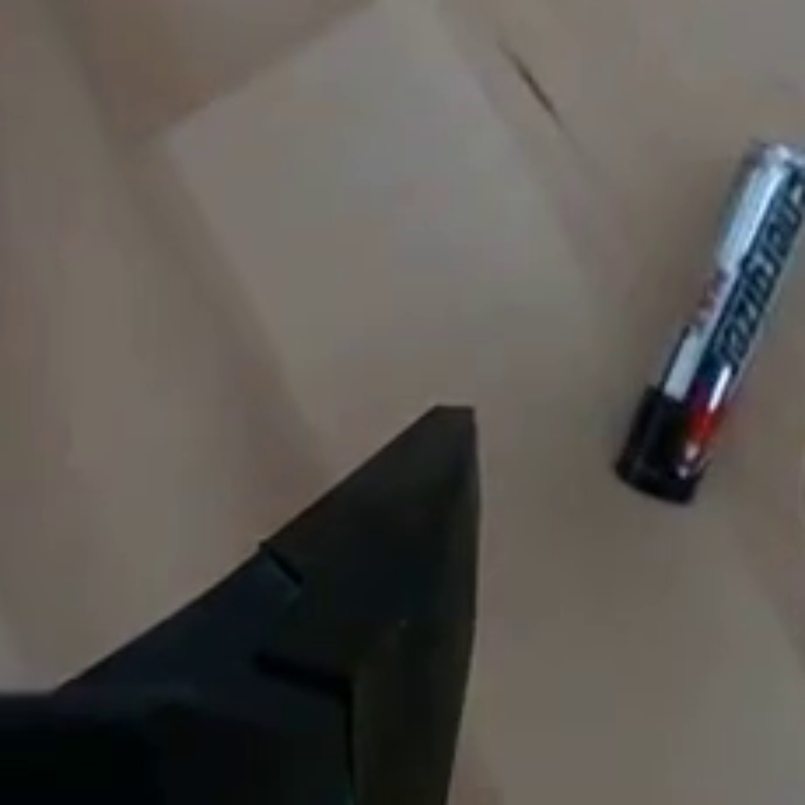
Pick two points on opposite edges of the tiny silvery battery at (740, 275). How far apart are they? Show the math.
Physical size ≈ 4.4 cm
Edges: (650, 490), (795, 148)
Size in pixels = √((795 - 650)² + (490 - 148)²) = 371 px
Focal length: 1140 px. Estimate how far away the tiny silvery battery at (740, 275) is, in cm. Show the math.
Distance = focal length · physical size / size in pixels = 1140 · 4.4 / 371 = 13.5 cm
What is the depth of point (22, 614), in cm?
15.2
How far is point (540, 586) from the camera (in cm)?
14.1
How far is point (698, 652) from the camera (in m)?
0.138
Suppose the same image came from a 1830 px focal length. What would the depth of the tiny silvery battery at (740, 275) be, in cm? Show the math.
Distance = focal length · physical size / size in pixels = 1830 · 4.4 / 371 = 21.7 cm
